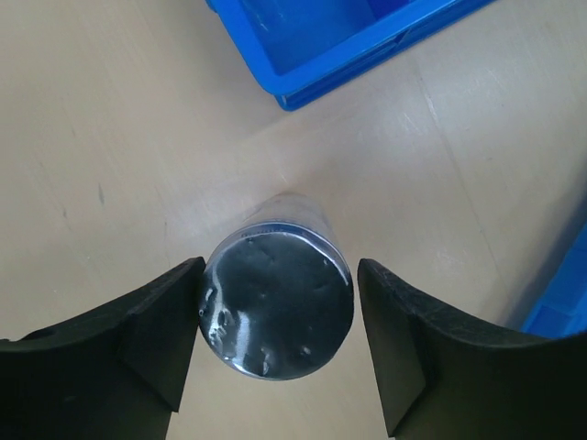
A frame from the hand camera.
Q: Measure the sideways offset of the blue three-part bin @ column 303, row 48 from the jaws.
A: right 11 millimeters
Q: distance from camera to the blue three-part bin @ column 303, row 48?
a) 393 millimeters
b) 253 millimeters
A: b) 253 millimeters
